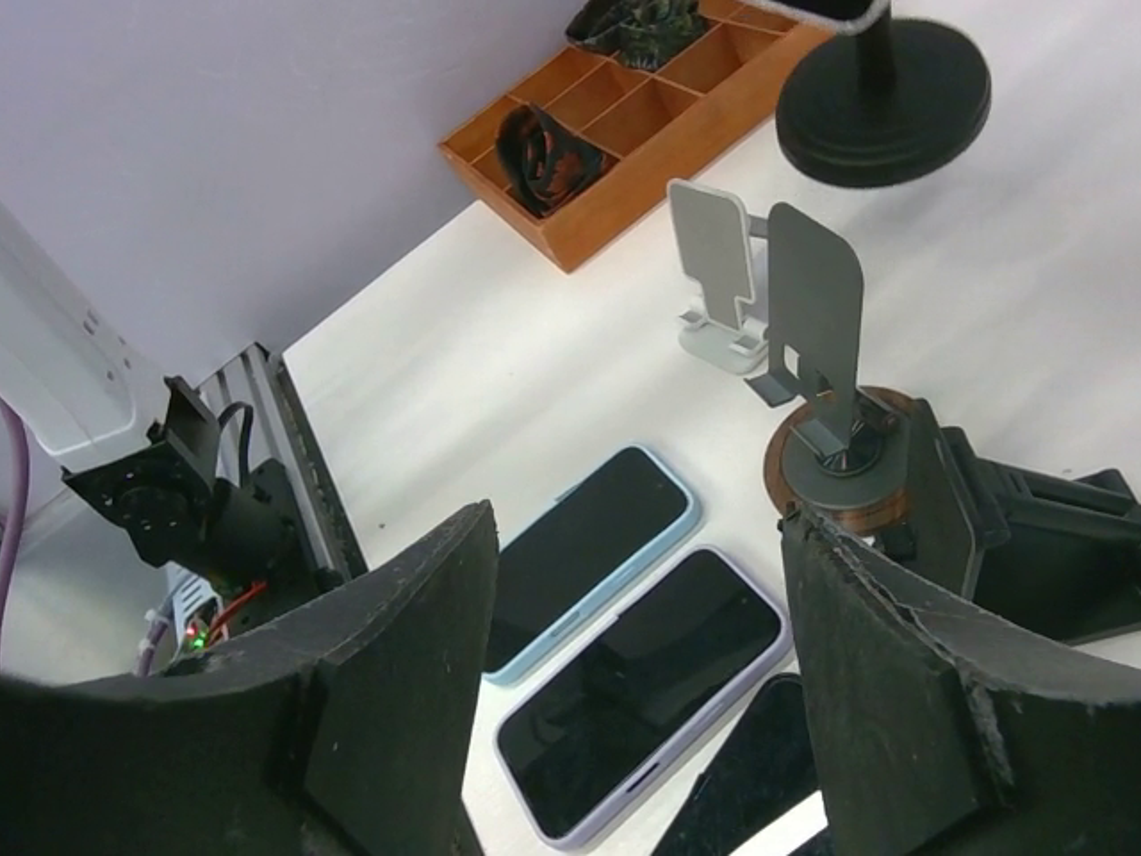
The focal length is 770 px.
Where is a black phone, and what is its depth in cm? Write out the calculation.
Position in the image: (758, 780)
Opposite edges: (714, 758), (789, 809)
Apparent size = sqrt((789 - 714)**2 + (809 - 758)**2) = 91 px
Actual size ~ 3.7 cm
Distance from the camera = focal length * actual size / apparent size = 770 * 3.7 / 91 = 31.3 cm
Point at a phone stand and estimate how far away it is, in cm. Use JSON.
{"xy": [721, 337], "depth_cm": 49.0}
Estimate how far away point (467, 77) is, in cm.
75.9
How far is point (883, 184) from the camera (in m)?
0.406
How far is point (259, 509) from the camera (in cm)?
53.1
